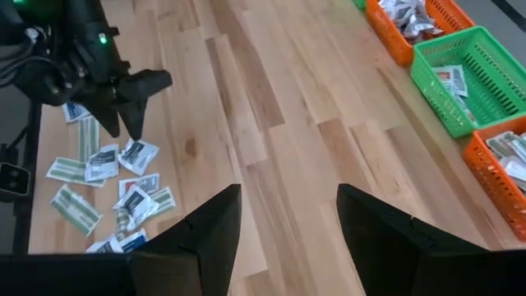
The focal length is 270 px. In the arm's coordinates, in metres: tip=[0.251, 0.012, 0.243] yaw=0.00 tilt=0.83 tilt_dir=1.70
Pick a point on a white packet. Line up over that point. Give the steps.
White packet: pixel (136, 156)
Spot straight below the gripper: (304, 252)
Gap right in the image ≈ -0.252 m
Gap up in the image ≈ 0.138 m
Image right, in the arm's axes = (cos(yaw), sin(yaw)) = (cos(0.00), sin(0.00)) = (1.000, 0.000)
Image up, in the arm's axes = (-sin(yaw), cos(yaw)) = (0.000, 1.000)
Move = gap right × image right + gap up × image up = -0.252 × (1.000, 0.000) + 0.138 × (0.000, 1.000) = (-0.252, 0.138) m
New position = tip + move = (0.251, 0.012) + (-0.252, 0.138) = (-0.001, 0.150) m
Distance to move = √((-0.252)² + 0.138²) = 0.287 m
Lined up already (within 0.02 m)? 0.287 ≥ 0.02, so no
